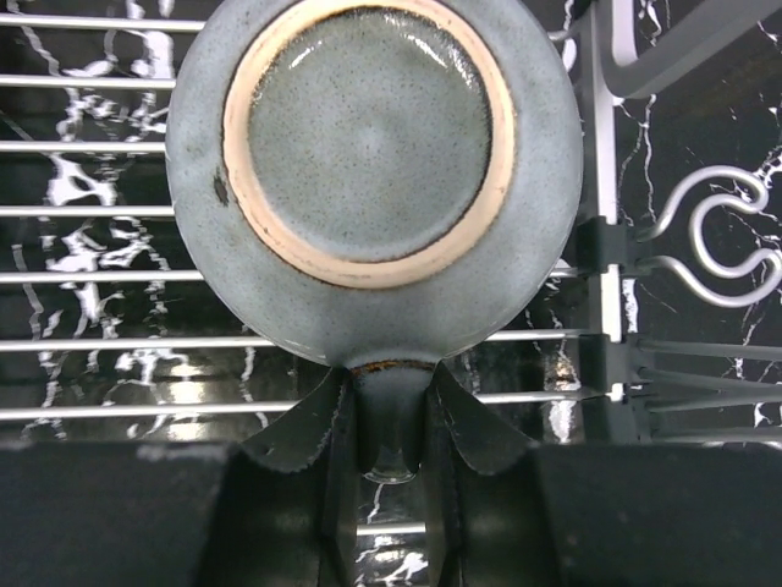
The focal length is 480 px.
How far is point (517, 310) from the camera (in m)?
0.102
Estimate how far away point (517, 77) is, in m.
0.085
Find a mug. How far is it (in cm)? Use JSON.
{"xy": [373, 155], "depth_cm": 8.4}
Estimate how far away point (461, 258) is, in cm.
8.8
